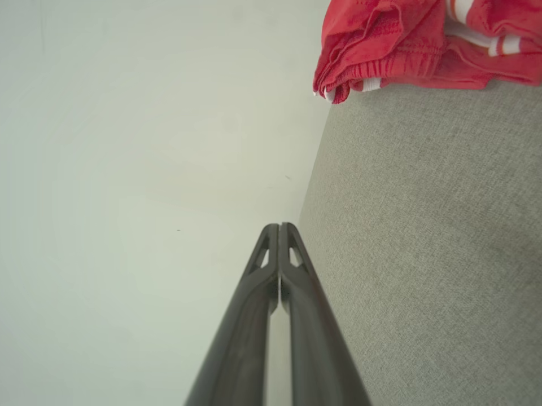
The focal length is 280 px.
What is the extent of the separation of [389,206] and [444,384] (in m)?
0.141

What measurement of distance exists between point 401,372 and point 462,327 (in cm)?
6.6

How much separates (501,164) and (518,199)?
2.3 centimetres

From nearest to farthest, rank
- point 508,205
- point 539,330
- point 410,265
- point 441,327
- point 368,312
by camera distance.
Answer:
point 539,330, point 508,205, point 441,327, point 410,265, point 368,312

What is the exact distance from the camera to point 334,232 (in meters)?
0.344

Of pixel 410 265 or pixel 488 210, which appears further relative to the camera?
pixel 410 265

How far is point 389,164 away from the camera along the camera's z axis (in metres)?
0.253

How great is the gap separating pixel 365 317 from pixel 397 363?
52 millimetres

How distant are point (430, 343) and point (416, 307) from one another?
0.083ft

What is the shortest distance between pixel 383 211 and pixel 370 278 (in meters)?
0.064

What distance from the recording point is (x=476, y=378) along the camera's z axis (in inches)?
5.27

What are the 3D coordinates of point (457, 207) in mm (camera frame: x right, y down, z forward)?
(118, 3, 167)

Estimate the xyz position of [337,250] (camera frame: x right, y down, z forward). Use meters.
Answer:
(0.081, 0.057, 0.329)

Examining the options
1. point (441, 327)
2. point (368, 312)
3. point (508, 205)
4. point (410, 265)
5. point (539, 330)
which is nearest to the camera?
point (539, 330)

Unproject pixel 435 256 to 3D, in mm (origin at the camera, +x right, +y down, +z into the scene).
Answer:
(111, 36, 176)

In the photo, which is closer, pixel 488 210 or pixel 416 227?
pixel 488 210

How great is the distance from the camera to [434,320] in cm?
16.7

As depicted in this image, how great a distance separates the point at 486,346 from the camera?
0.433ft

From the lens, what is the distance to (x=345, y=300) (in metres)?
0.284

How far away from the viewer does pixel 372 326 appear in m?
0.227

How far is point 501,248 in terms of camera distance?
13.5 cm

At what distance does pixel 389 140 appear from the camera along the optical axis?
26.0cm
